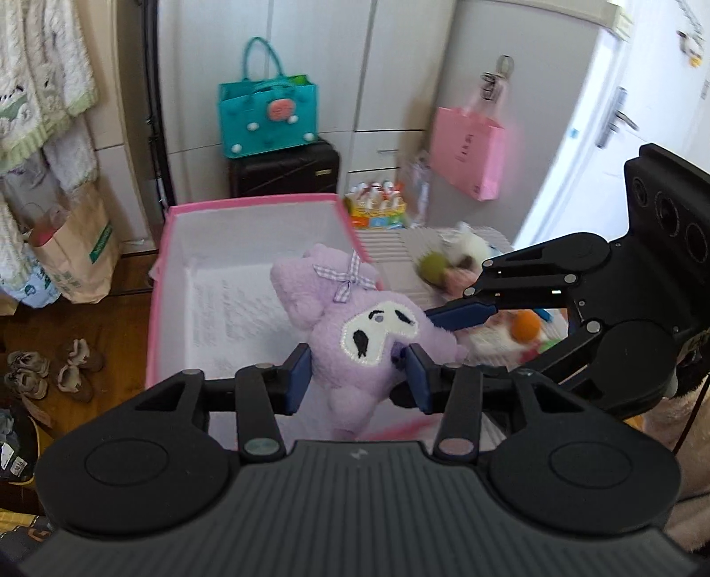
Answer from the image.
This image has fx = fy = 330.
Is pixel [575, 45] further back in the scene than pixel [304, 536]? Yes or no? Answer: yes
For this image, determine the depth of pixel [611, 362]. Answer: approximately 10.9 centimetres
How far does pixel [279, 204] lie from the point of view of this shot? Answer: approximately 38.2 centimetres
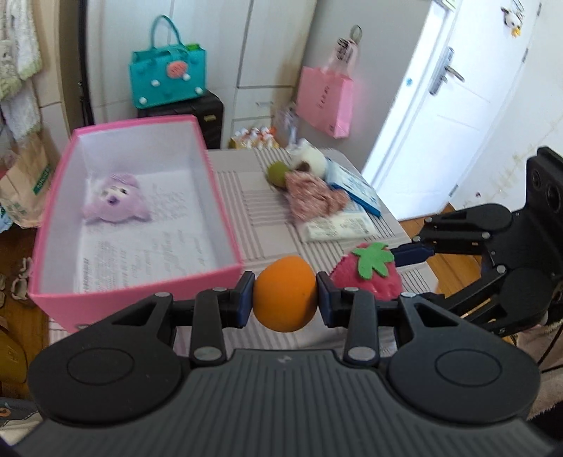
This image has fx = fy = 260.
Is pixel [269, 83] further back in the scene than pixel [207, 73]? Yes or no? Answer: yes
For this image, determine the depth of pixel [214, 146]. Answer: approximately 109.5 centimetres
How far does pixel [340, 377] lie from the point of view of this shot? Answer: approximately 4.9 centimetres
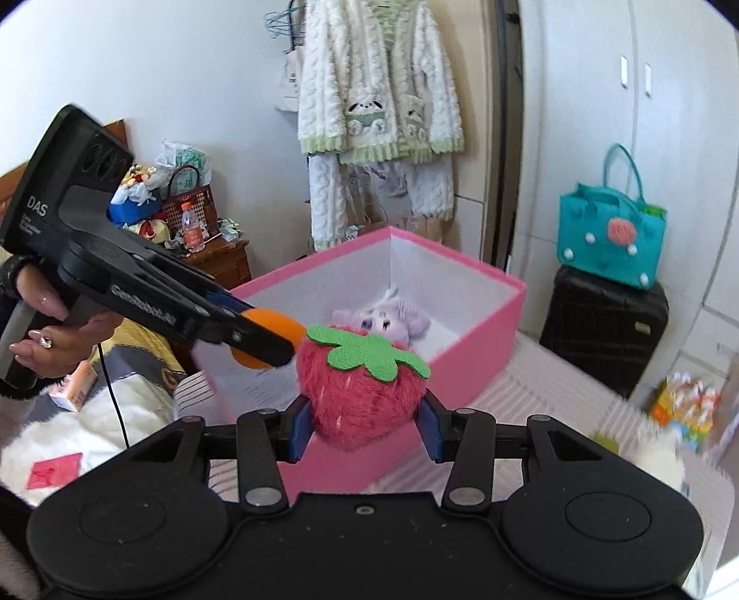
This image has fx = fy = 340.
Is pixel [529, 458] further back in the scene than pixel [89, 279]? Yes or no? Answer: no
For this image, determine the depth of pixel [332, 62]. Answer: approximately 75.0 centimetres
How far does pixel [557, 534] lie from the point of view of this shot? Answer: approximately 4.1 centimetres
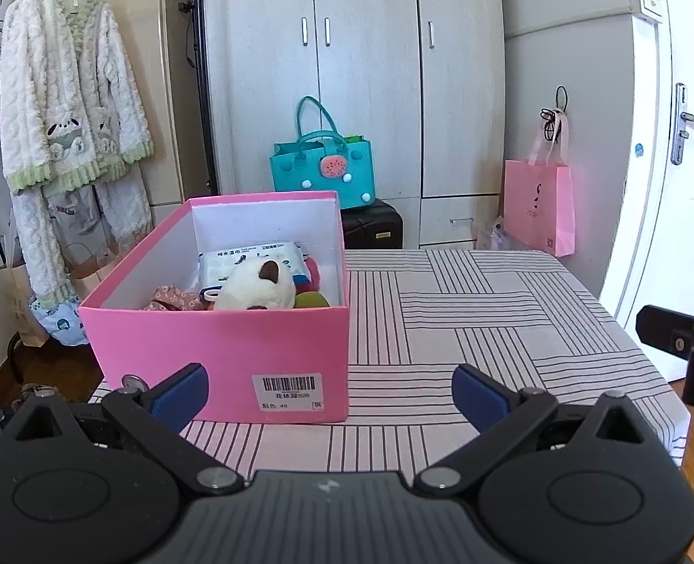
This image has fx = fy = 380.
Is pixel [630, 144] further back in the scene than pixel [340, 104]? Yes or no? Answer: no
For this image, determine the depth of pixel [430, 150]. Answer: approximately 126.6 centimetres
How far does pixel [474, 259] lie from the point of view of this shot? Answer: approximately 55.6 centimetres
